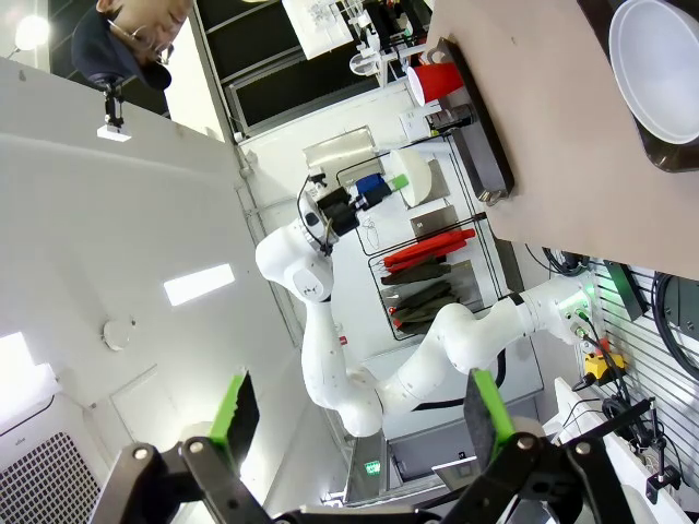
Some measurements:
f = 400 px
How far does the spot at (x=115, y=405) lie from the point of view of this shot?
around 1.54 m

Where along the depth axis is the spot at (x=662, y=465), counting from the camera?
around 0.55 m

Please tell me whether the spot at (x=62, y=332) or the spot at (x=178, y=306) is farther from the camera.
the spot at (x=178, y=306)

In terms of depth, which comes first from the camera: the spot at (x=447, y=146) or the spot at (x=161, y=438)?
the spot at (x=161, y=438)

How far back from the lens is the spot at (x=320, y=418)?
around 4.24 m

